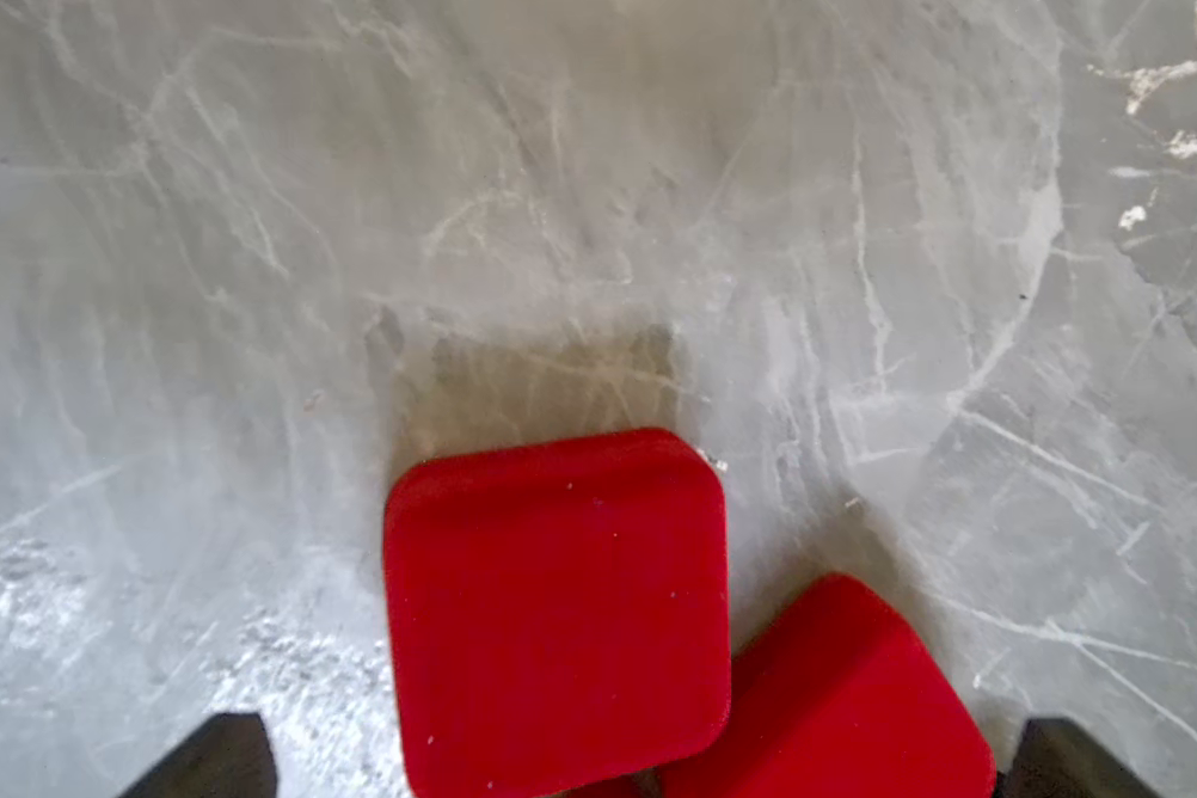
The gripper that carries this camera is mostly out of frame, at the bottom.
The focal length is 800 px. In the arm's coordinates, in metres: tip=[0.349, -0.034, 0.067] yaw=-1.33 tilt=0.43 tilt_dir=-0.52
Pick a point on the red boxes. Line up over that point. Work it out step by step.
Red boxes: at (552, 619)
Where the gripper would land: (554, 591)
Offset right in the image ~ 0.000 m
Offset up in the image ~ -0.005 m
Image right, in the arm's axes = (cos(yaw), sin(yaw)) = (cos(-1.33), sin(-1.33)) = (0.238, -0.971)
Image up, in the arm's axes = (-sin(yaw), cos(yaw)) = (0.971, 0.238)
Move = offset right * image right + offset up * image up = 0.000 * (0.238, -0.971) + (-0.005) * (0.971, 0.238) = (-0.005, -0.001) m
New position = tip + move = (0.349, -0.034) + (-0.005, -0.001) = (0.344, -0.035) m
Length of the move = sqrt((-0.005)**2 + (-0.001)**2) = 0.005 m
Lined up before moving (within 0.02 m)? 0.005 < 0.02, so yes
